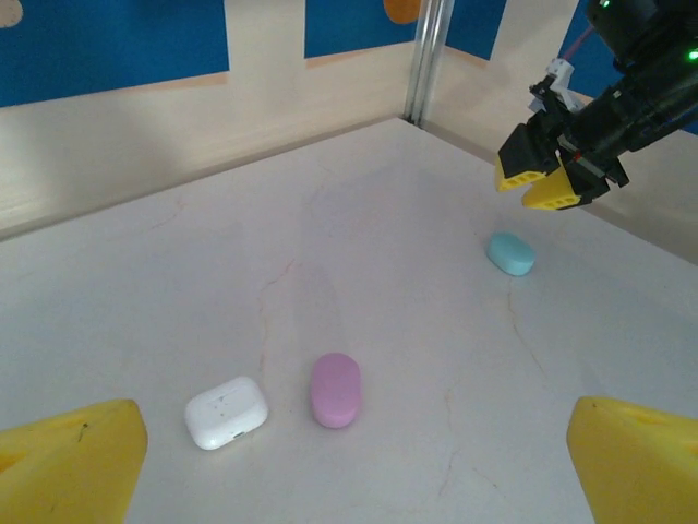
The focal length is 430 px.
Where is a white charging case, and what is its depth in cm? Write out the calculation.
Position in the image: (226, 412)
Edges: (189, 430), (262, 394)
Size in the image = sqrt((262 - 189)**2 + (430 - 394)**2) = 81 px
True size ~ 5.8 cm
Depth = focal length * true size / size in the image = 430 * 5.8 / 81 = 30.8 cm
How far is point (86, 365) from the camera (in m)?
0.363
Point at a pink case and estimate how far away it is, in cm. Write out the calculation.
Position in the image: (335, 381)
Edges: (335, 353), (335, 428)
Size in the image = 428 - 353 = 75 px
True size ~ 6.0 cm
Depth = focal length * true size / size in the image = 430 * 6.0 / 75 = 34.4 cm
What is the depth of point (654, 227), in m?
0.635
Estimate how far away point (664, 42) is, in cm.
33.6
